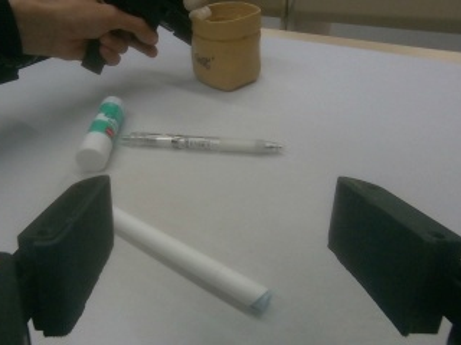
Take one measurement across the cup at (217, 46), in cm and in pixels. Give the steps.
True size: about 7.3 cm
Edges: (192, 46), (258, 46)
Apparent size = 258 - 192 = 66 px
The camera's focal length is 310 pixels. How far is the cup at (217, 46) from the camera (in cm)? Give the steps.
Distance from the camera = focal length * true size / apparent size = 310 * 7.3 / 66 = 34.3 cm
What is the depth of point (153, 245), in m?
0.197
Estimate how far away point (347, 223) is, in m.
0.089
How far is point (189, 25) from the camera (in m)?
0.346
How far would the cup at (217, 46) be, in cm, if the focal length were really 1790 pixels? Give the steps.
Distance from the camera = focal length * true size / apparent size = 1790 * 7.3 / 66 = 198.0 cm
